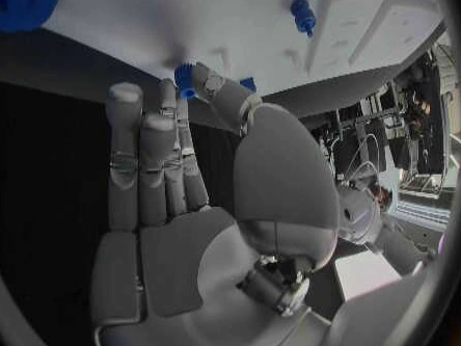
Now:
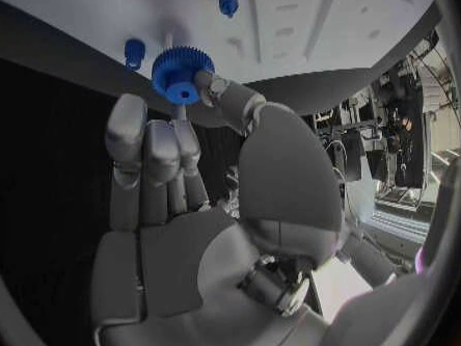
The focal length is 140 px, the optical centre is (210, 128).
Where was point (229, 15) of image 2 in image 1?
[307, 32]
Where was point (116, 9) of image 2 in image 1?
[173, 20]
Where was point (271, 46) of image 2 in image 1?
[324, 56]
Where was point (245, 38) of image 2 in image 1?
[301, 50]
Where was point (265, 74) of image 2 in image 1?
[308, 80]
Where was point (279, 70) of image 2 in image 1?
[322, 75]
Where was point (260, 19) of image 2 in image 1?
[323, 34]
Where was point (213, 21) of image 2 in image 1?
[277, 34]
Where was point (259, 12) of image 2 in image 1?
[324, 29]
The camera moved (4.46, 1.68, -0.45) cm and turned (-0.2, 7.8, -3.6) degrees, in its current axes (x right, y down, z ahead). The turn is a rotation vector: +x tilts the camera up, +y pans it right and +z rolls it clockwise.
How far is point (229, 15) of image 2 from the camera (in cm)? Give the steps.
Match in image 1: (307, 32)
Lens distortion: too large to triangulate
Depth by eye ≈ 8.3 cm
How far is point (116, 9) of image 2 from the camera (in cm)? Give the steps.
Match in image 1: (173, 20)
Lens distortion: too large to triangulate
Depth by eye ≈ 8.3 cm
